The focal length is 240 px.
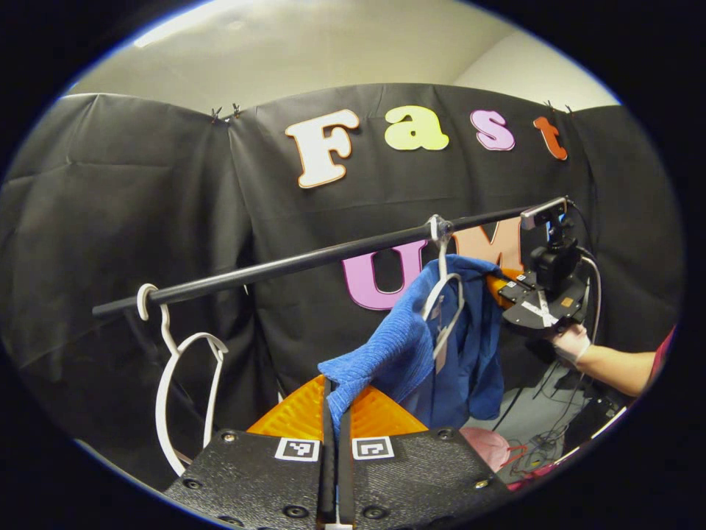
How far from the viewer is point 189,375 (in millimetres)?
422

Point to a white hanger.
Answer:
(446, 302)

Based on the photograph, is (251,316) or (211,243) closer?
(211,243)

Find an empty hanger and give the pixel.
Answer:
(185, 375)

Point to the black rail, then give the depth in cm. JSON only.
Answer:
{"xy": [305, 260], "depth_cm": 22.4}

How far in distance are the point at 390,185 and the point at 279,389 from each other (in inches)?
38.09

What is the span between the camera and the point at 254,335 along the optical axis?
0.747 metres

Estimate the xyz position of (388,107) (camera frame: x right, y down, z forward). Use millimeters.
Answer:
(143, -648, 666)

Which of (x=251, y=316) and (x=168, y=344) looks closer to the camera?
(x=168, y=344)

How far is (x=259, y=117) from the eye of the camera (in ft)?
2.306

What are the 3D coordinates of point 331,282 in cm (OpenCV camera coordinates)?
(-7.3, 6.6, 78.6)

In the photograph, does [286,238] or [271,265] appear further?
[286,238]

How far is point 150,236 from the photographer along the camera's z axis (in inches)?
16.01

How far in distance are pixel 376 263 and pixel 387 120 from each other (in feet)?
1.901

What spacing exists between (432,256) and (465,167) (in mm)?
383

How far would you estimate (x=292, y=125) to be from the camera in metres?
0.703

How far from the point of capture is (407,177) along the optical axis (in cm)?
71.7

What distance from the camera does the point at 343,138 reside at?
69.8cm

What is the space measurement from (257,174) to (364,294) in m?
0.622

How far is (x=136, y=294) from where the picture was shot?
348 millimetres
